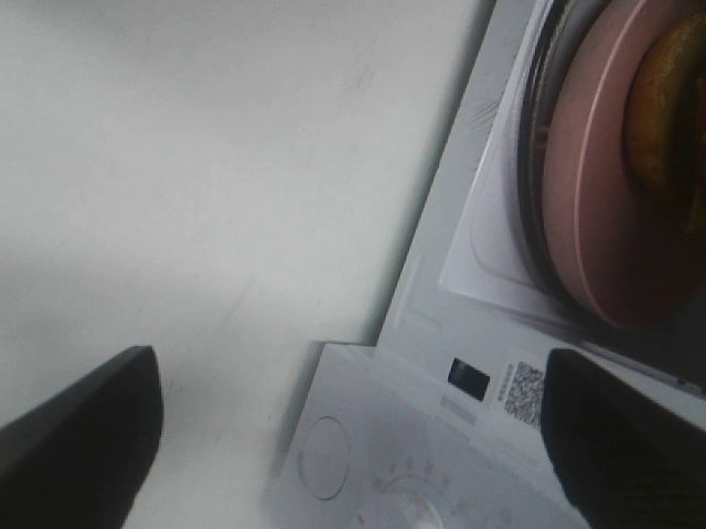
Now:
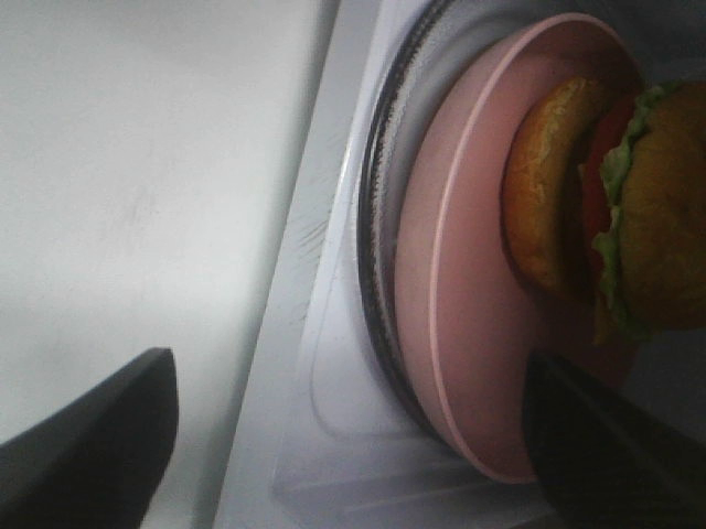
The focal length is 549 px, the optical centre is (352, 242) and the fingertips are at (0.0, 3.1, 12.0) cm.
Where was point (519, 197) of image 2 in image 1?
[643, 105]
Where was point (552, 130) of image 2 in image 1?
[677, 52]
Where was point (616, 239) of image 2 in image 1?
out of view
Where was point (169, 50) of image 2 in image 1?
out of view
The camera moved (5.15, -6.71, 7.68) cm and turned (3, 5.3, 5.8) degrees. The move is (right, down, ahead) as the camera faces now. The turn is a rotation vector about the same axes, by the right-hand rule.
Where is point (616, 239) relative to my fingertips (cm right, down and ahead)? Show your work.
Match in image 1: out of view, so can't triangulate
Depth by eye ~ 23.4 cm
Right of the camera ~ 11.1 cm
Down from the camera ~ -0.1 cm
Offset = (right, down, depth) - fingertips = (11.1, -0.1, 23.4) - (0.0, 3.1, 12.0) = (11.1, -3.2, 11.4) cm
Between the fingers? no
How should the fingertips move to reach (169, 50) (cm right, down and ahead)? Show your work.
Match in image 1: out of view, so can't triangulate
Depth by eye ~ 19.7 cm
Right of the camera = (x - centre x) * depth / focal length = (169 - 352) * 19.7 / 549 = -6.6 cm
Down from the camera = (y - centre y) * depth / focal length = (50 - 242) * 19.7 / 549 = -6.9 cm
Offset = (right, down, depth) - fingertips = (-6.6, -6.9, 19.7) - (0.0, 3.1, 12.0) = (-6.6, -10.0, 7.7) cm
Between the fingers? no
